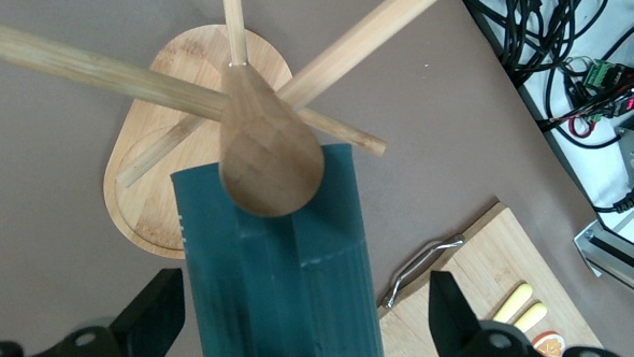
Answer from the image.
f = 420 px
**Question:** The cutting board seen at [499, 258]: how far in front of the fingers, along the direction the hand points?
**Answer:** 30.6 cm

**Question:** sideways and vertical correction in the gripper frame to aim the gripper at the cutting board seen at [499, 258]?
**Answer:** right: 20.2 cm, down: 10.5 cm

